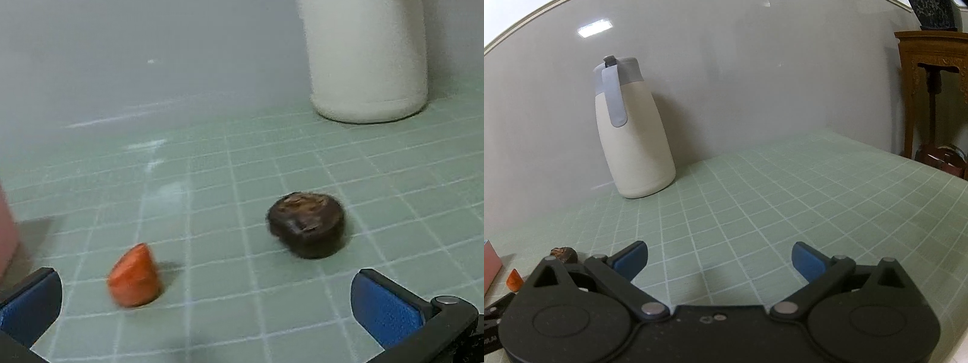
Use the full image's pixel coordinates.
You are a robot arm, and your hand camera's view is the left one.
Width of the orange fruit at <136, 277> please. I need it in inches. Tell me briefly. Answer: Around 1.2in across.
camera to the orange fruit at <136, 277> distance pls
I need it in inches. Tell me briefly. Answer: Approximately 9.3in.
